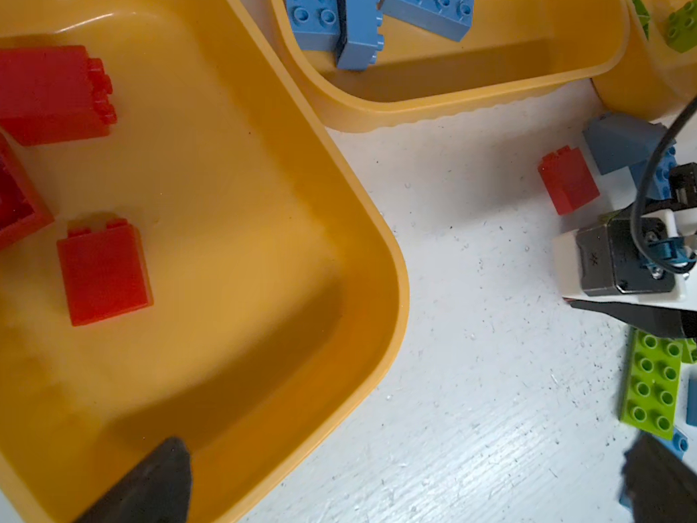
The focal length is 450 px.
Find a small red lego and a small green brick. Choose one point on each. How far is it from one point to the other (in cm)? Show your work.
Small red lego: at (104, 266), depth ~ 21.5 cm
Small green brick: at (688, 27), depth ~ 40.4 cm
Gap in the image plane ~ 43.3 cm
Depth gap = 40.4 - 21.5 = 18.9 cm
Distance = sqrt(gap in the image plane**2 + depth gap**2) = sqrt(43.3**2 + 18.9**2) = 47.2 cm
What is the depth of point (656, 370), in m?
0.325
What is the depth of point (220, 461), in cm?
21.3
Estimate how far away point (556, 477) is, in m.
0.296
